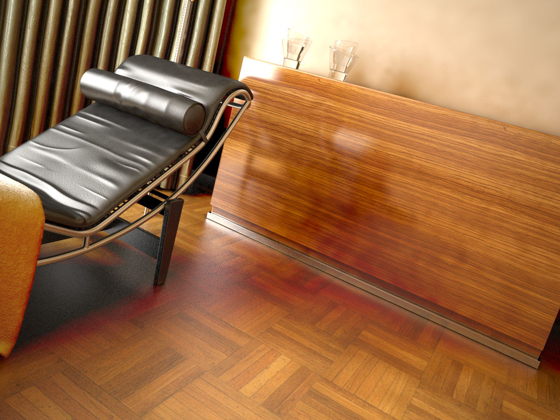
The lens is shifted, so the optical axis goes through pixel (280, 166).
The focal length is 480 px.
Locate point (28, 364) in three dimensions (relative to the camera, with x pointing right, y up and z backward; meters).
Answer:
(-0.66, -0.52, -1.26)

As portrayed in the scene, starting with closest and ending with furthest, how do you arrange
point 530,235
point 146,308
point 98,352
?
point 98,352
point 146,308
point 530,235

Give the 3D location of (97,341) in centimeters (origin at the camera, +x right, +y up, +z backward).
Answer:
(-54, -51, -142)

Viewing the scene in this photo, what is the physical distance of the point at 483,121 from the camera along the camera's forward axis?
1.95 metres

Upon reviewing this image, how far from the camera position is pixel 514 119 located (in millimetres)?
2288

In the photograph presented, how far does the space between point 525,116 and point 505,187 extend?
53cm

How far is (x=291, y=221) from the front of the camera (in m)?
2.39

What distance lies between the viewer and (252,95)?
6.68ft

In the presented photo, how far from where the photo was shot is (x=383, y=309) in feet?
6.90

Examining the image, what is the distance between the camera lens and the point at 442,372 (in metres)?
1.72

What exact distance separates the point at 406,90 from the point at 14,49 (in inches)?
81.3

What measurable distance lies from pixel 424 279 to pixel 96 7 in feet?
7.19

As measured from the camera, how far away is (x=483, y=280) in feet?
6.51

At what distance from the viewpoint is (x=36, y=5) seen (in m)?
2.51

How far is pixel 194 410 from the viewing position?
125cm

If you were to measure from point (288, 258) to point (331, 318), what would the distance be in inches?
20.6

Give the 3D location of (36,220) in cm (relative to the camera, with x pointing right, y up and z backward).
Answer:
(-64, -14, -126)

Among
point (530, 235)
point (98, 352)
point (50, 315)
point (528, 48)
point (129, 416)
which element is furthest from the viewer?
point (528, 48)

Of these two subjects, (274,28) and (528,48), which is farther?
(274,28)

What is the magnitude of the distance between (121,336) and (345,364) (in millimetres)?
736

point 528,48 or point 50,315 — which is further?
point 528,48

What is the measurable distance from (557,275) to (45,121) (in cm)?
263

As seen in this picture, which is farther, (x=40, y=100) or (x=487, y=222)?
(x=40, y=100)
